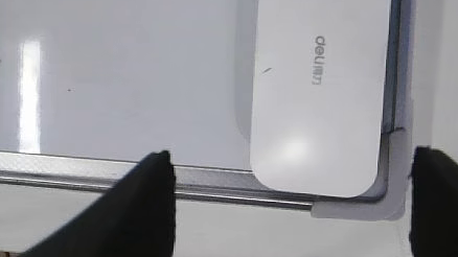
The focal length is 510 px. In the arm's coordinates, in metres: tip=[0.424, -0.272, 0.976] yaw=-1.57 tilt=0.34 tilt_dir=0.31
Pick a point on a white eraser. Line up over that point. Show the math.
White eraser: at (321, 56)
Spot straight below the gripper: (312, 100)
Error right in the picture ~ 0.004 m
Error up in the picture ~ 0.021 m
Picture right, in the arm's axes = (cos(yaw), sin(yaw)) = (cos(-1.57), sin(-1.57)) = (0.001, -1.000)
Picture up, in the arm's axes = (-sin(yaw), cos(yaw)) = (1.000, 0.001)
Move = error right * picture right + error up * picture up = 0.004 * (0.001, -1.000) + 0.021 * (1.000, 0.001) = (0.021, -0.004) m
New position = tip + move = (0.424, -0.272) + (0.021, -0.004) = (0.445, -0.276) m
Distance to move = sqrt(0.021**2 + (-0.004)**2) = 0.021 m
Lined up already (within 0.02 m)? 0.021 >= 0.02, so no
